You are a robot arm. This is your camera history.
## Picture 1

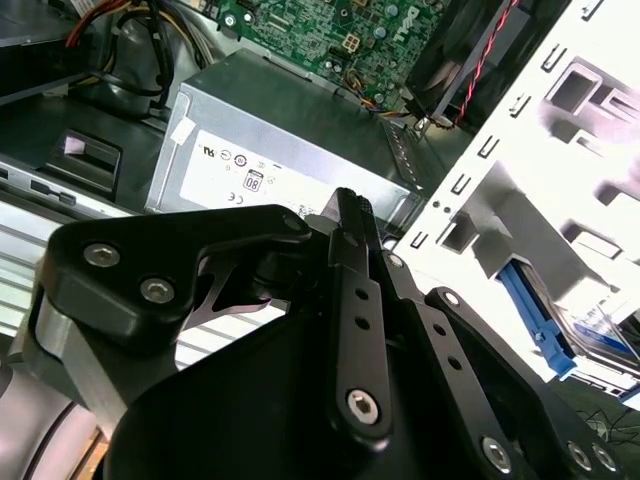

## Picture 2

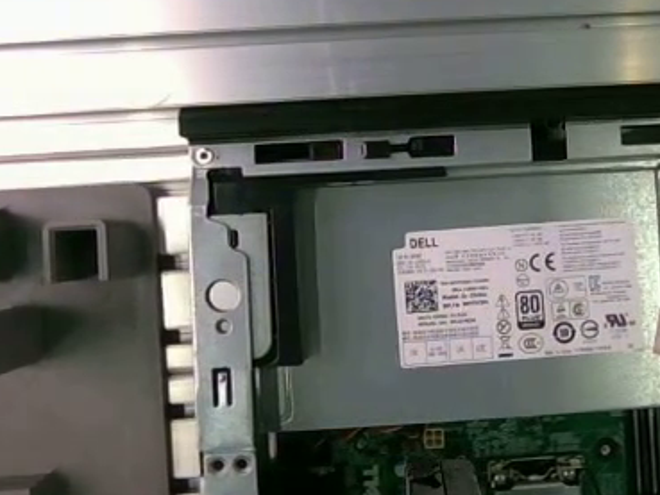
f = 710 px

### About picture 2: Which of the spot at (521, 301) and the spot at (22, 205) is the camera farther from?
The spot at (22, 205)

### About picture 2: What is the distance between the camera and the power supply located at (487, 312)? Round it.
22 cm

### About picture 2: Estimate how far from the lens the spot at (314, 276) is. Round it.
22 cm

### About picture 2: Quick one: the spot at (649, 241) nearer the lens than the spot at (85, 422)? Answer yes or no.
Yes

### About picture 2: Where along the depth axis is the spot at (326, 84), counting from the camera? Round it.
38 cm

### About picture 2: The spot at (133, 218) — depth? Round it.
39 cm

